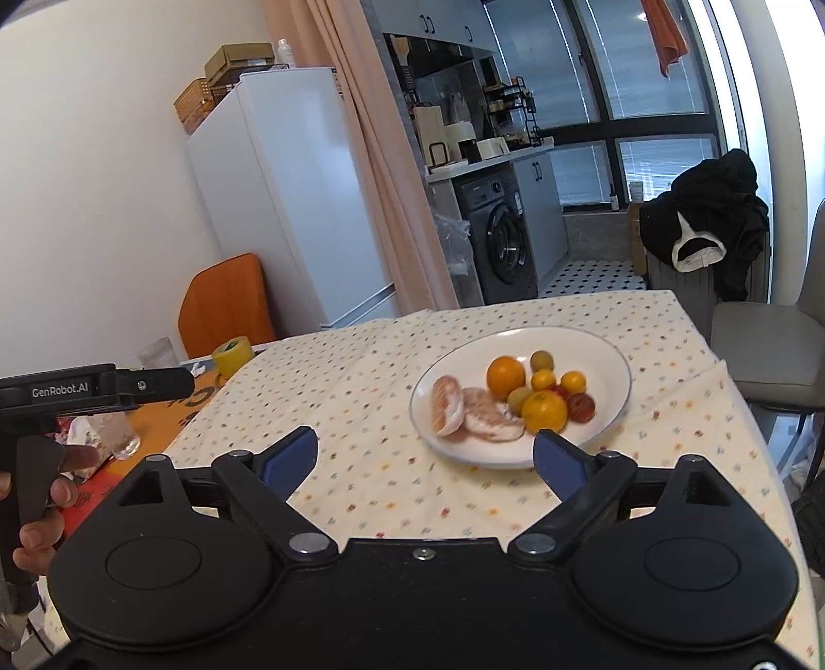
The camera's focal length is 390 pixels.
Q1. Is the orange @ <505, 373> too broad to fit between fingers with a 0.021 metres opening?
A1. Yes

Q2. Should the white plate @ <577, 350> be slid right or left to be centred horizontally, assuming the camera doesn't move?
A2. Left

Q3. Must the dark red fruit @ <580, 405> go left or right to be in the horizontal centre of the picture?
A3. Left

